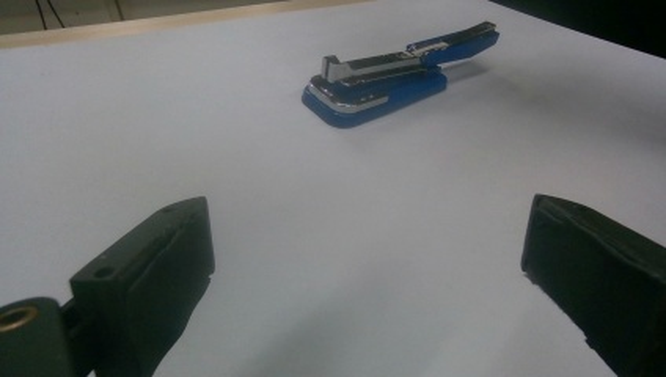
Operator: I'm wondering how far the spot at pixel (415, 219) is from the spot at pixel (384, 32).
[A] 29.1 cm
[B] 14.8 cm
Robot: A
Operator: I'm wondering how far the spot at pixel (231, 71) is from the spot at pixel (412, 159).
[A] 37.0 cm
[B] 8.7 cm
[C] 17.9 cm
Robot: C
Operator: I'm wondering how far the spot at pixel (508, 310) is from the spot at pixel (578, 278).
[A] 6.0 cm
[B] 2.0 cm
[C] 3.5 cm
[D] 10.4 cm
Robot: D
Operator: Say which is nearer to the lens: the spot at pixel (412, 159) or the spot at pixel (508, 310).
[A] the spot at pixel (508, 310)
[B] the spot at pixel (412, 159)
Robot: A
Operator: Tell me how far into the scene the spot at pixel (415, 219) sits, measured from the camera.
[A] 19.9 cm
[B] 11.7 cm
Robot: A
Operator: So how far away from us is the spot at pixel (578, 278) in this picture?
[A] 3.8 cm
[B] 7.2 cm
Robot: B
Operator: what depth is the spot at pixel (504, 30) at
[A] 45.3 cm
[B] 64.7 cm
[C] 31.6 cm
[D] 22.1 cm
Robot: A
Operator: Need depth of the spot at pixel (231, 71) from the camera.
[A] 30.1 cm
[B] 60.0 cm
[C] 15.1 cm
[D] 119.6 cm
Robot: A
